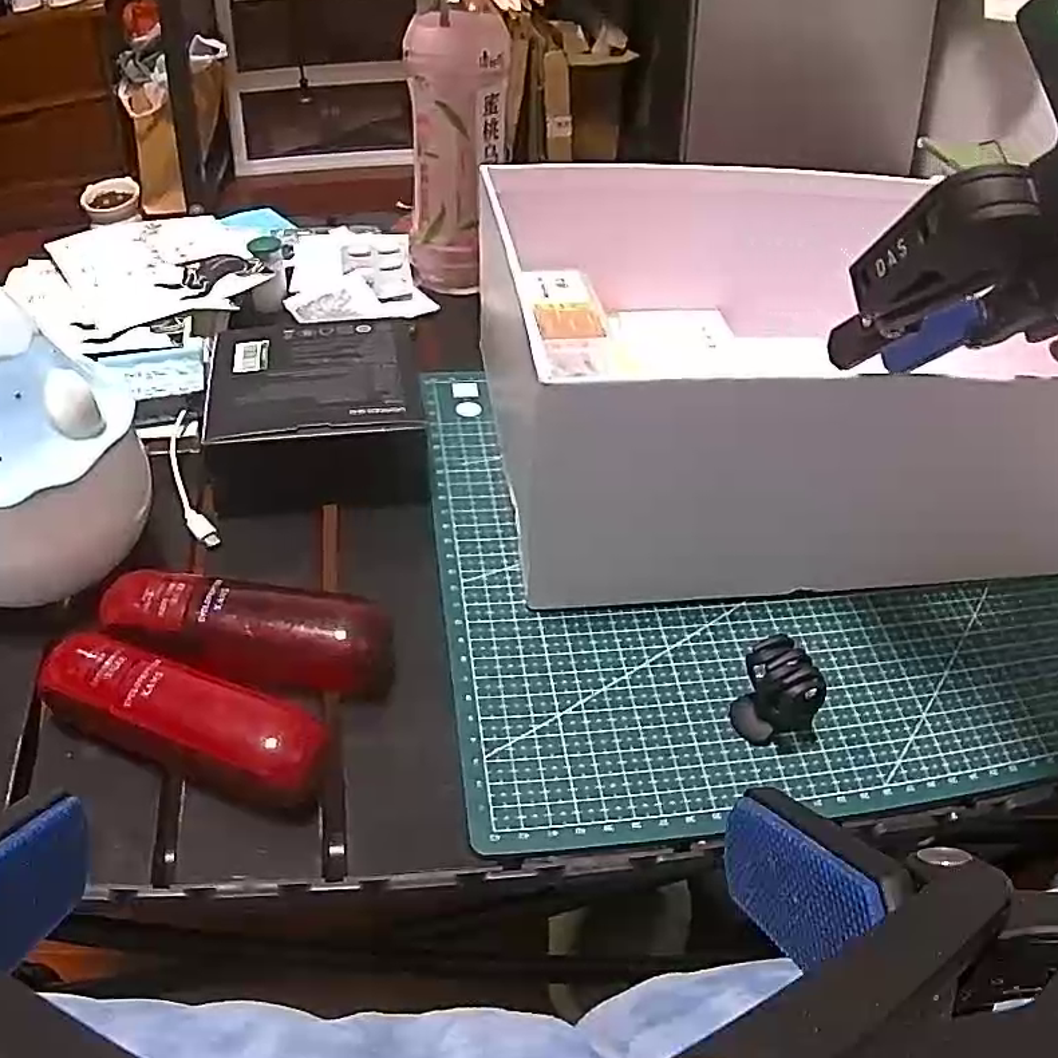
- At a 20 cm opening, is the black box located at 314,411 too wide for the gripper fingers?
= no
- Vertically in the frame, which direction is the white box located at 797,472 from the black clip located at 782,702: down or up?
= up
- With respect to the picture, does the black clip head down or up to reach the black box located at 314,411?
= up
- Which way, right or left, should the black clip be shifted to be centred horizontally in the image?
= left
